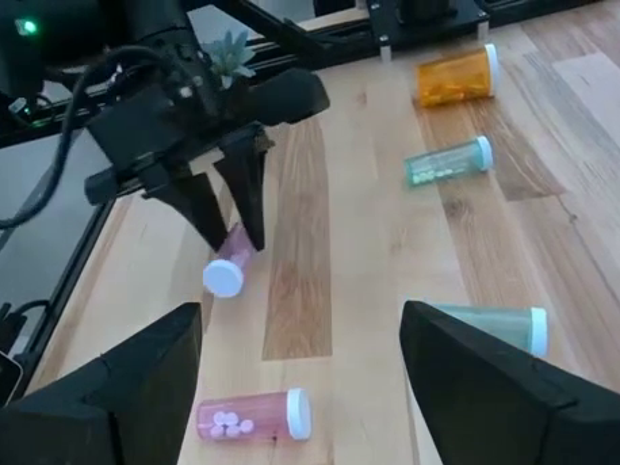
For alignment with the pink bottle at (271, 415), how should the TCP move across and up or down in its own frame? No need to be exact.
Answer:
Move the gripper 1 centimetre left and 12 centimetres down.
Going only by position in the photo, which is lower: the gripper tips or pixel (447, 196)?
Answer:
The gripper tips are lower in the photo.
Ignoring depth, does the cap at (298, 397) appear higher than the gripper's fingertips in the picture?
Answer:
No.
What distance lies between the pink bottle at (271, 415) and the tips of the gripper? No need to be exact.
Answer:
I estimate 16 centimetres.
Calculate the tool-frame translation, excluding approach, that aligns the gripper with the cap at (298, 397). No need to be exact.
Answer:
To center the cap at (298, 397) on the tool axis, the gripper moves 1 centimetre right and 11 centimetres down.
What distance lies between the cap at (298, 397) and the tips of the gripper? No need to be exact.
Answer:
I estimate 15 centimetres.
